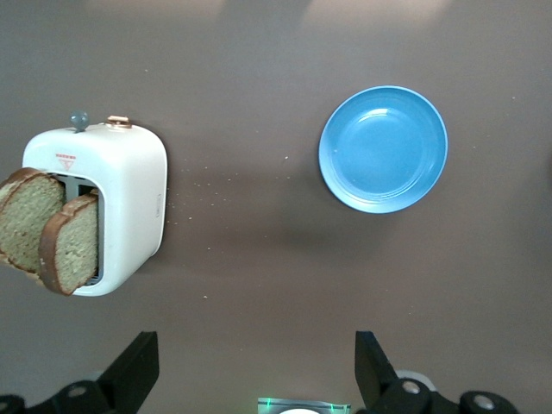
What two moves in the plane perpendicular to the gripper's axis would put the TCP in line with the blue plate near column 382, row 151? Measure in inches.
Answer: To line the gripper up with the blue plate near column 382, row 151 in its own frame, it should move 7.0in to the right and 4.9in up.
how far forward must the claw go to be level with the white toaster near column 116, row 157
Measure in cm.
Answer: I'd say 25.2cm.
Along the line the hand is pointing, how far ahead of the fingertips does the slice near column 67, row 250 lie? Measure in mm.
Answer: Something like 214mm.
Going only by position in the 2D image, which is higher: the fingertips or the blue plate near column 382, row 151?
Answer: In the 2D image, the blue plate near column 382, row 151 appears higher than the fingertips.
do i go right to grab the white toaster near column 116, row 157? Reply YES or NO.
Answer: NO
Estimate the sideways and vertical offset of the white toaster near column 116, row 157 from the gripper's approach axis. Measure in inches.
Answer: The gripper should go 7.4in to the left and 4.2in up.
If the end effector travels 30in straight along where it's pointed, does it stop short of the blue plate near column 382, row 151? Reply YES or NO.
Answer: NO
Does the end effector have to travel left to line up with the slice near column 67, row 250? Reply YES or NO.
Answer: YES
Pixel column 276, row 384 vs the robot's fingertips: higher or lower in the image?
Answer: In the image, pixel column 276, row 384 appears lower than the robot's fingertips.
